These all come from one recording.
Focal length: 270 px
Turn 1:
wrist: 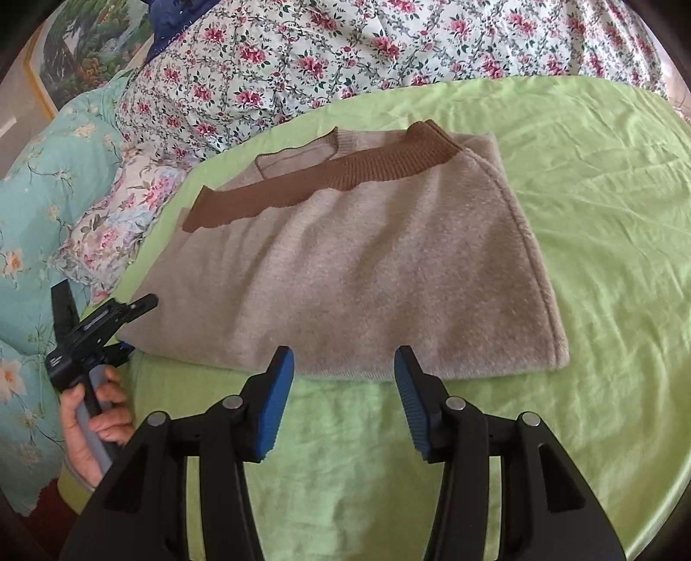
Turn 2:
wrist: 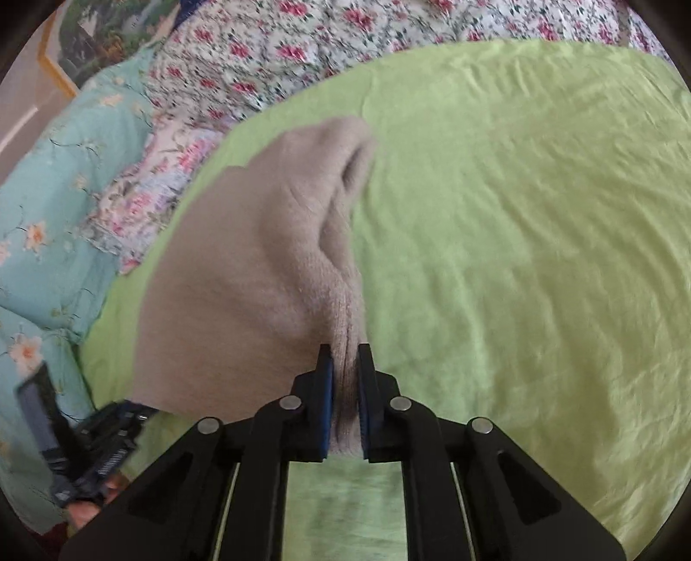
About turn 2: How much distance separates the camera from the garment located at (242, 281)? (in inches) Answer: 6.1 in
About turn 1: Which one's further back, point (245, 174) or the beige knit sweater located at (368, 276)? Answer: point (245, 174)
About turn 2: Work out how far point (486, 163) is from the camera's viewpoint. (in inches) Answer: 6.2 in
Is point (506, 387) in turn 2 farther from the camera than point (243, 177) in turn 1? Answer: no
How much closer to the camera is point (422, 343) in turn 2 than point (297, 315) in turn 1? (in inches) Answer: 2.3 in
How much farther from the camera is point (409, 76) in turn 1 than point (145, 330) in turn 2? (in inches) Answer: 5.7 in
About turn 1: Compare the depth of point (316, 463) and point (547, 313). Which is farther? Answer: point (316, 463)
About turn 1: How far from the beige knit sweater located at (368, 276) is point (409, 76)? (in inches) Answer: 16.0 in
